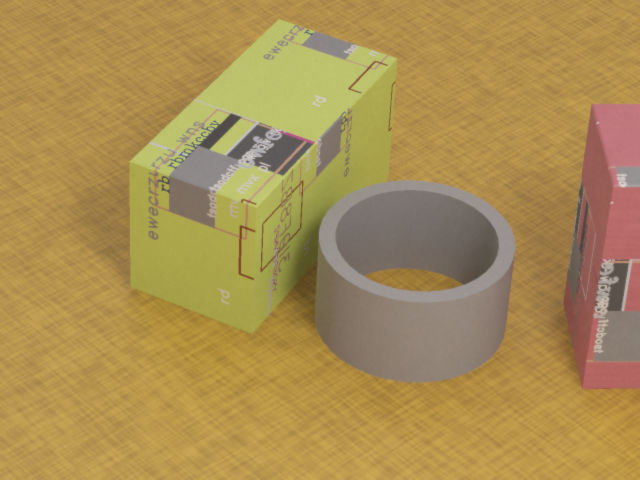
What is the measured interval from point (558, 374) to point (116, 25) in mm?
360

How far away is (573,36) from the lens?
4.240 ft

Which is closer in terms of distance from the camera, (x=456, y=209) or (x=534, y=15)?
(x=456, y=209)

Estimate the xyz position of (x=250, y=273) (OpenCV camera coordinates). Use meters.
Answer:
(-0.032, 0.015, 1.056)

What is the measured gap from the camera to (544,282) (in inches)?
44.03

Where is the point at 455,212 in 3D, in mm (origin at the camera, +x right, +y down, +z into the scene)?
(65, -13, 1094)

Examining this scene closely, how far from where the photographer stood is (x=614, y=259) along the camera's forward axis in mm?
1010

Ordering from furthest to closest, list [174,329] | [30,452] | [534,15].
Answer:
[534,15], [174,329], [30,452]

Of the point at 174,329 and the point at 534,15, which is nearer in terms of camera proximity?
the point at 174,329

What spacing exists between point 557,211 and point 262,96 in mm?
170

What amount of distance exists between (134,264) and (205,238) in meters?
0.050

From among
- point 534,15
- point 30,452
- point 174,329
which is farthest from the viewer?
point 534,15

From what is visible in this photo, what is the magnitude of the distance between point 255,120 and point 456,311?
137mm

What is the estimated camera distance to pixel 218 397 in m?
1.043

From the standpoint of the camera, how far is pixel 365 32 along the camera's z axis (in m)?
1.286

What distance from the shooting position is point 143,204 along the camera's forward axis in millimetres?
1065

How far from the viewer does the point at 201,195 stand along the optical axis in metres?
1.044

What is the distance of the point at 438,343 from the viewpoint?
1043 millimetres

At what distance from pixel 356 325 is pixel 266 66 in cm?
14.9

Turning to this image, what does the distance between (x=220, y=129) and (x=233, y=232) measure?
5.7 centimetres

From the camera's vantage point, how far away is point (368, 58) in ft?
3.703

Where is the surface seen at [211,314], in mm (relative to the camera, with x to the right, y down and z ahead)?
(-51, 35, 1084)
